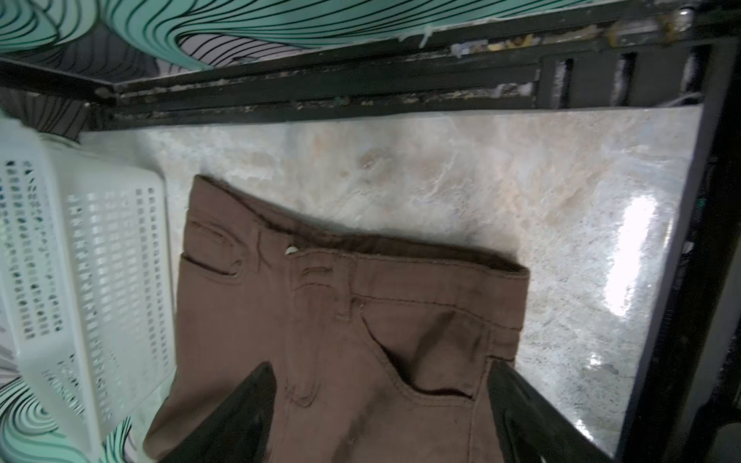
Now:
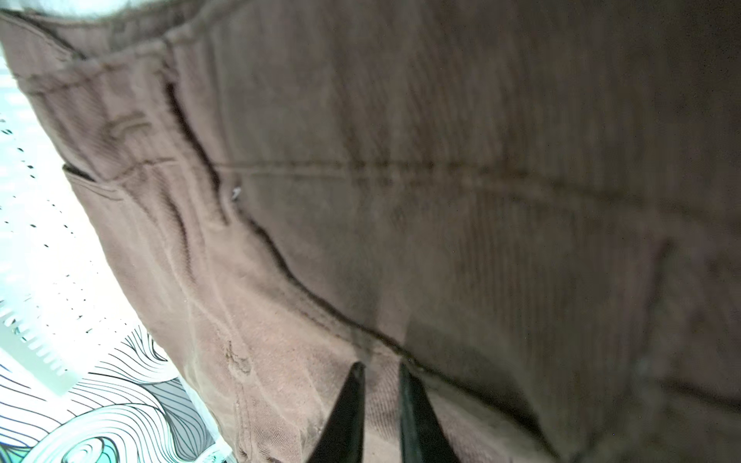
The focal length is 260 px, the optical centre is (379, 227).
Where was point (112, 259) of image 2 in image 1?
[176, 314]
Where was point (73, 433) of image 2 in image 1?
out of view
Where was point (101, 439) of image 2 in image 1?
out of view
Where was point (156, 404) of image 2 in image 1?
out of view
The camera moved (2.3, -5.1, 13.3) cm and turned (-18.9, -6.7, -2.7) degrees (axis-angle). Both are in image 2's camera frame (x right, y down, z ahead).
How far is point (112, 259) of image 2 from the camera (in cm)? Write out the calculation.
In image 1: (176, 314)
Lens distortion: small
Without the rotation = (176, 314) rotated by (18.9, 6.7, 2.7) degrees = (227, 214)
Shift in x = 227 − 112 = 115 px
Pixels from centre = 227 − 379 = -152 px
Depth = (focal length × move right − pixels from centre × move ahead) / shift = (260 × 2.3 − (-152) × 13.3) / 115 = (598 − (-2021.6)) / 115 = 2619.6 / 115 = 22.8 cm
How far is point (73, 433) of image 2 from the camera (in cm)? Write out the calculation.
In image 1: out of view, so can't triangulate
Depth ≈ 50.4 cm
